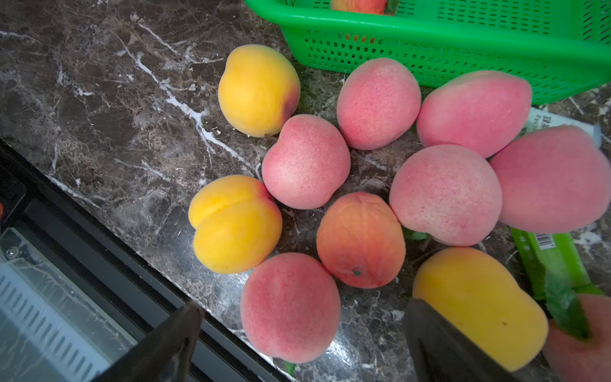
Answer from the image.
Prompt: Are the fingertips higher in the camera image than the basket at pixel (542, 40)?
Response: No

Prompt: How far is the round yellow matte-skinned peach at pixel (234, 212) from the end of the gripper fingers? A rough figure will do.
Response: 10 cm

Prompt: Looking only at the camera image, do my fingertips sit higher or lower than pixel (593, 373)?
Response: Higher

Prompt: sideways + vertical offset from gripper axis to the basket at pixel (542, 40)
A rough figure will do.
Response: Right by 16 cm, then up by 11 cm

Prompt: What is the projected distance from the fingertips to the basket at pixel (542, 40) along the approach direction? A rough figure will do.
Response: 11 cm

